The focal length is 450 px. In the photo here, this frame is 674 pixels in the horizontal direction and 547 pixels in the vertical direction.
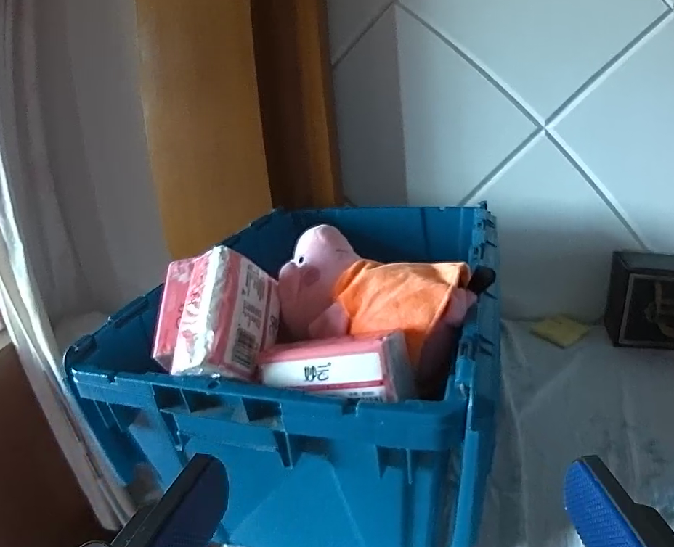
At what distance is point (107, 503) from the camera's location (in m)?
1.264

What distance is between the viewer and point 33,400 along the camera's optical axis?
1.216m

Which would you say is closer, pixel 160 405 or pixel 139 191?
pixel 160 405

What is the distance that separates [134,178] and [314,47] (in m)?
0.711

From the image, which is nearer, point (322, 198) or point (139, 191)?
point (322, 198)

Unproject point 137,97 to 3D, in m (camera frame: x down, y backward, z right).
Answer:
(-0.512, -1.128, -0.578)

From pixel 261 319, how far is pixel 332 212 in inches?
19.31

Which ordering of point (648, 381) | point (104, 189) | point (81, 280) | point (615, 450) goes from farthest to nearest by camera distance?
1. point (81, 280)
2. point (104, 189)
3. point (648, 381)
4. point (615, 450)

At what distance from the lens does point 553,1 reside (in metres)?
0.712

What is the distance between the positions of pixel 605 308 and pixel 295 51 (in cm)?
87.0

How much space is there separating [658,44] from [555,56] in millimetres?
235

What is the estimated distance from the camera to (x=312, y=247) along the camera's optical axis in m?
0.431

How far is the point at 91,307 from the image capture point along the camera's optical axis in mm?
1435

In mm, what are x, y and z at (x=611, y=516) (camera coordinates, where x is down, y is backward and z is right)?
(51, -72, 58)

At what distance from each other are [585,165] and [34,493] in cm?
186.8

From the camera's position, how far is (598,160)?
79.9 centimetres

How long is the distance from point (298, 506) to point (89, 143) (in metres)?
1.290

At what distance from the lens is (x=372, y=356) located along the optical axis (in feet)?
1.020

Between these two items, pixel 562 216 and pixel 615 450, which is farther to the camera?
pixel 562 216

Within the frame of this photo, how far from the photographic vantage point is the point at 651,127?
72.8 centimetres

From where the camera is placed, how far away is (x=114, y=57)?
110.0 centimetres

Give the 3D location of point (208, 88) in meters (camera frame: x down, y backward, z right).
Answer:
(-0.385, -0.852, -0.272)

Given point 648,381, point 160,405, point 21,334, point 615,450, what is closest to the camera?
point 160,405
